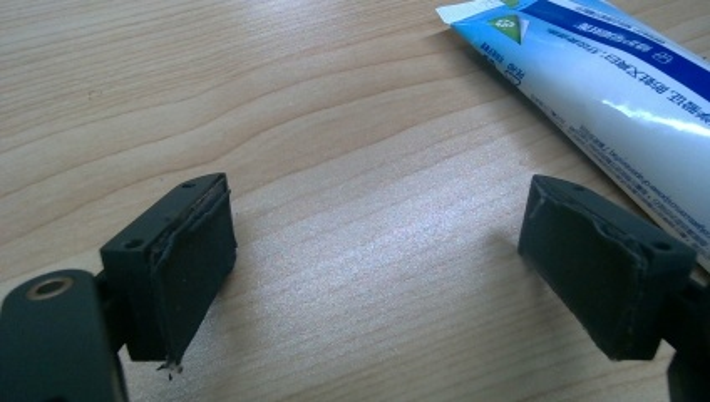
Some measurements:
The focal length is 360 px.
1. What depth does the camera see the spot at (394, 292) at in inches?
about 3.9 inches
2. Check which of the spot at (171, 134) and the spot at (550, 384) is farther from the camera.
the spot at (171, 134)
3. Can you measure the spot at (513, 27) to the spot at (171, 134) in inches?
about 4.6 inches
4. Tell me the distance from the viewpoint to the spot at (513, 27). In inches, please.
about 4.7 inches
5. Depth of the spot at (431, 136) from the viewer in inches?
about 4.7 inches
